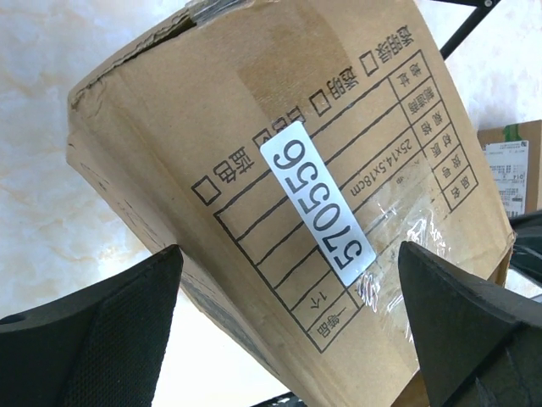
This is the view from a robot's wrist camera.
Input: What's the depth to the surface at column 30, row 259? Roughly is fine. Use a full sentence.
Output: In this image, the depth of the surface at column 30, row 259 is roughly 12 in.
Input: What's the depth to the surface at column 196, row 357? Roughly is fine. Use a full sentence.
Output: In this image, the depth of the surface at column 196, row 357 is roughly 15 in.
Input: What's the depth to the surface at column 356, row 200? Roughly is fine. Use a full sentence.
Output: In this image, the depth of the surface at column 356, row 200 is roughly 6 in.
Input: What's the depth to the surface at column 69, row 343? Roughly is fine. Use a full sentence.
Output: In this image, the depth of the surface at column 69, row 343 is roughly 3 in.
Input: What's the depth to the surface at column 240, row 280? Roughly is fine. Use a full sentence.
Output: In this image, the depth of the surface at column 240, row 280 is roughly 5 in.
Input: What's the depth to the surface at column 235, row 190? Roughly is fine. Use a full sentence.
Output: In this image, the depth of the surface at column 235, row 190 is roughly 5 in.
